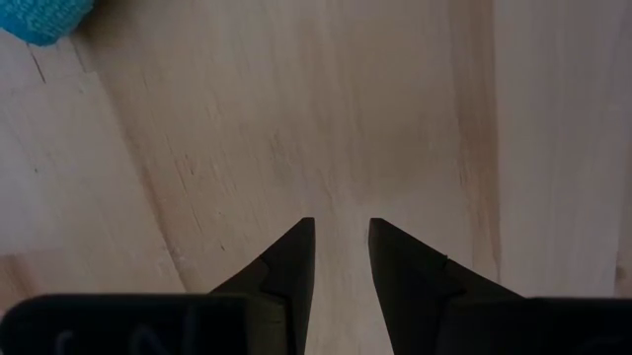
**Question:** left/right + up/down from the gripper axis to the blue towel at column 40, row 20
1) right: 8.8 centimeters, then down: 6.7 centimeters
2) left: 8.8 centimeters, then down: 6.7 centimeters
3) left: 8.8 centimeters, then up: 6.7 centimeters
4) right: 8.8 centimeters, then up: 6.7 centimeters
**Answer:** 3

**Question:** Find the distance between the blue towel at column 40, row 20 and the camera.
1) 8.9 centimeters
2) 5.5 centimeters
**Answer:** 1

